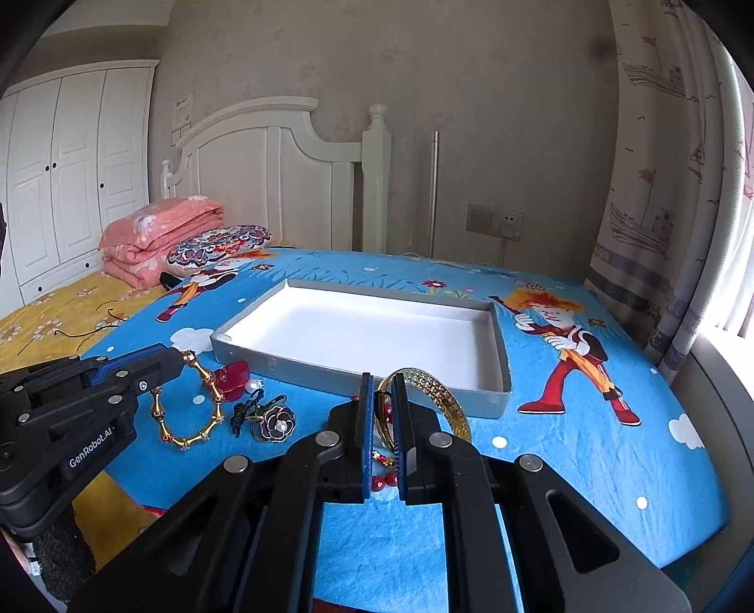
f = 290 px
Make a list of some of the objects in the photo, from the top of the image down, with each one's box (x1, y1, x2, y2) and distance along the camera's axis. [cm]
- white wooden headboard: [162, 97, 391, 253], 101.5 cm
- colorful patterned pillow: [166, 224, 271, 277], 75.2 cm
- white shallow box: [211, 279, 511, 418], 33.4 cm
- black flower hair tie: [230, 388, 296, 442], 19.9 cm

